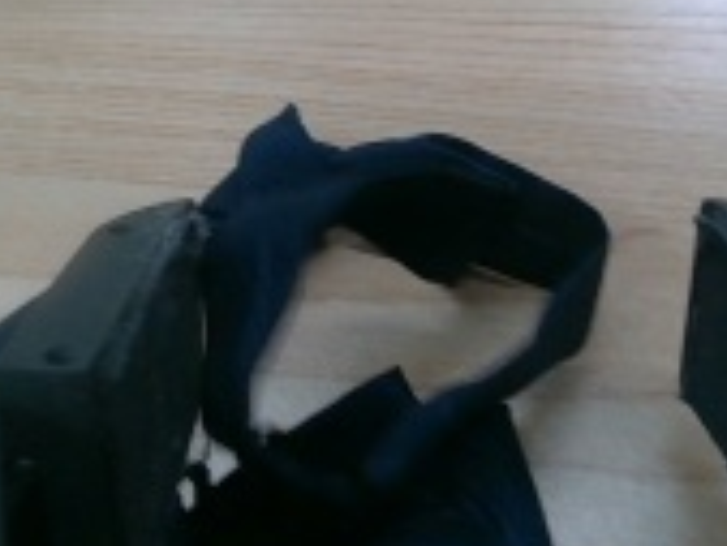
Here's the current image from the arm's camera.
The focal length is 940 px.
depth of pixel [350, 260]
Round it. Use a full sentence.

Measured from the camera, pixel [350, 260] is 14 cm away.

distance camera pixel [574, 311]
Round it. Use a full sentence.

Pixel [574, 311] sits 12 cm from the camera.

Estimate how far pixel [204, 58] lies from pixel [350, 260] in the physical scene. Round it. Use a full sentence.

From pixel [350, 260] to pixel [204, 58] it is 5 cm.

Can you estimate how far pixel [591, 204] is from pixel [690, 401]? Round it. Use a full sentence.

The distance from pixel [690, 401] to pixel [591, 204] is 3 cm.

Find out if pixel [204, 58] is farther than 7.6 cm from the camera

Yes.

